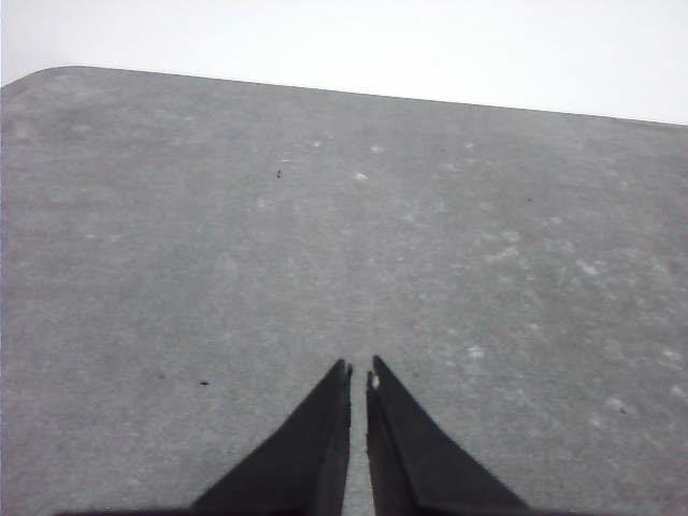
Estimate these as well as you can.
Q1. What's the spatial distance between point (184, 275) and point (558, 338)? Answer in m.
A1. 0.244 metres

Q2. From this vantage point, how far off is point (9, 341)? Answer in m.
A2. 0.262 metres

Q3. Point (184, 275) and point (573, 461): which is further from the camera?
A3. point (184, 275)

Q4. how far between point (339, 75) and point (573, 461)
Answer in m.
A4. 0.587 metres

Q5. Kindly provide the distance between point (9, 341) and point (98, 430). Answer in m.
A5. 0.085 metres

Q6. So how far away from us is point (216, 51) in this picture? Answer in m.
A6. 0.666 metres

